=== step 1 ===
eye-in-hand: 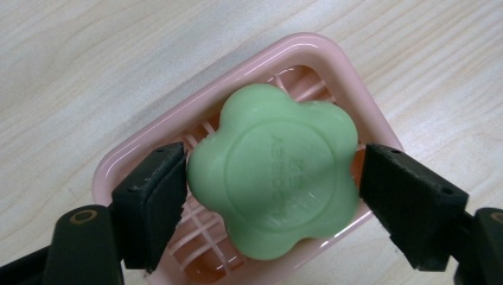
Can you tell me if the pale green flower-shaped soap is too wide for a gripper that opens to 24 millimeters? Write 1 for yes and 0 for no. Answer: 1
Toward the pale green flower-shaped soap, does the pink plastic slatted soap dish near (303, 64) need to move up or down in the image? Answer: down
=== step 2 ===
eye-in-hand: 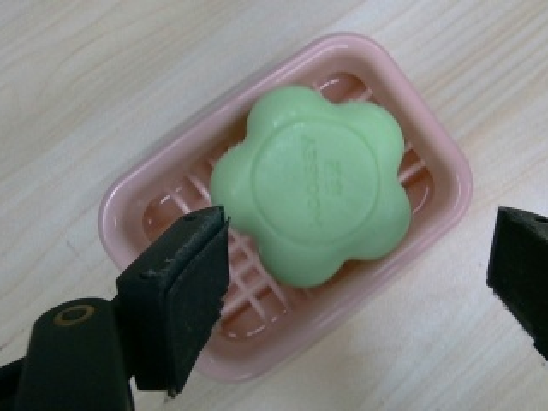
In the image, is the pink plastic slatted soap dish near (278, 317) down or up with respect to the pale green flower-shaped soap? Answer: down
